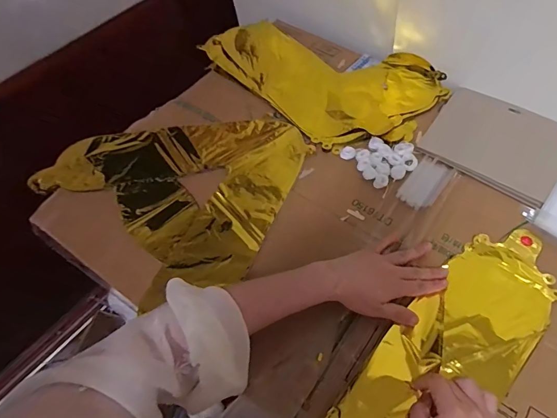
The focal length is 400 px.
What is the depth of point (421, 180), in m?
0.564
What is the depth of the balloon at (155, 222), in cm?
56.6
